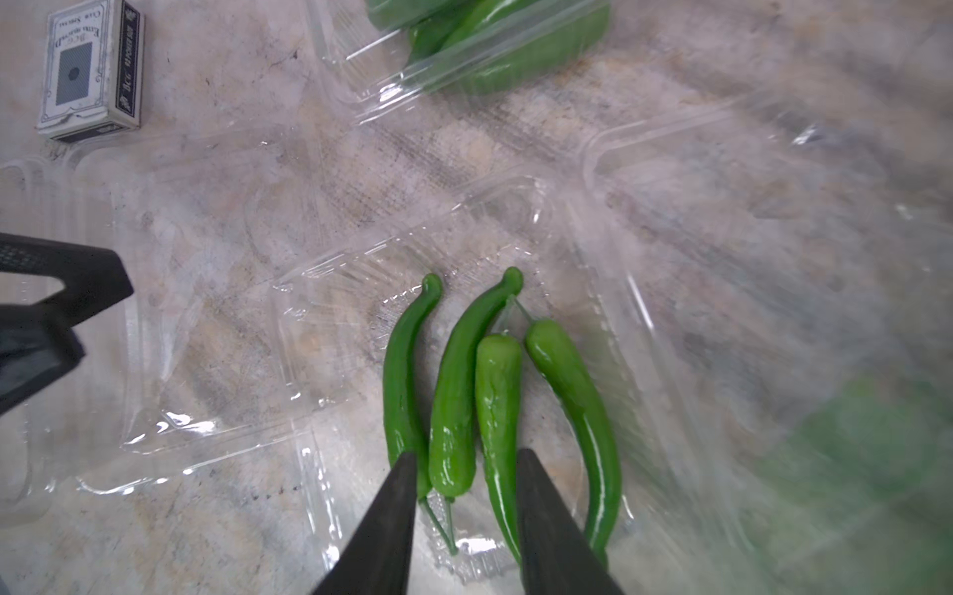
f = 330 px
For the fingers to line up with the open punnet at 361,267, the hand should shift 6.2 cm to the left.
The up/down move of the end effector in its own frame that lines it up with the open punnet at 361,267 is 1.0 cm up.
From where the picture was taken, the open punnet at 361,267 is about 19.5 cm away.
